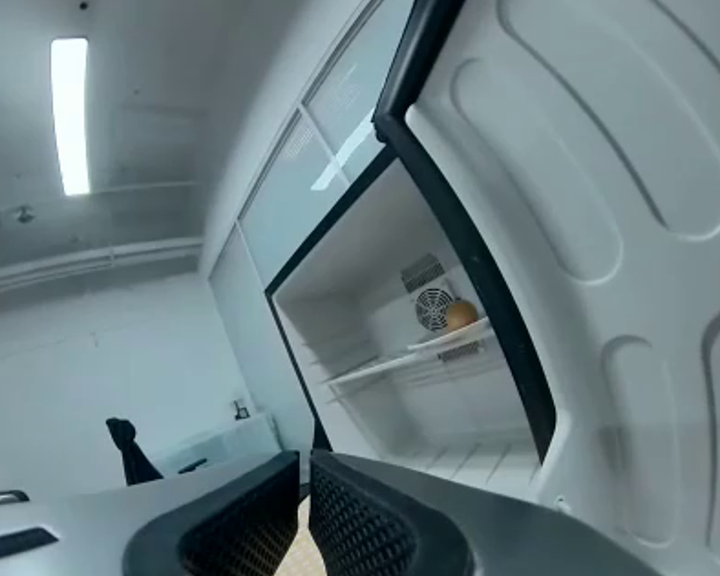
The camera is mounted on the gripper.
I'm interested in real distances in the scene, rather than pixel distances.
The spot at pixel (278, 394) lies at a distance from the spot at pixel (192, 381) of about 1.0 m.
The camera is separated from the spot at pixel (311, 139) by 1.4 m.
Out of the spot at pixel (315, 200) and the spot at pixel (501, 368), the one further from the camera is the spot at pixel (315, 200).
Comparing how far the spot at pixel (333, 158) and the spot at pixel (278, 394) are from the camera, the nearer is the spot at pixel (333, 158).
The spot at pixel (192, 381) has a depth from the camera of 2.3 m.
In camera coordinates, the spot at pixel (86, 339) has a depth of 1.8 m.
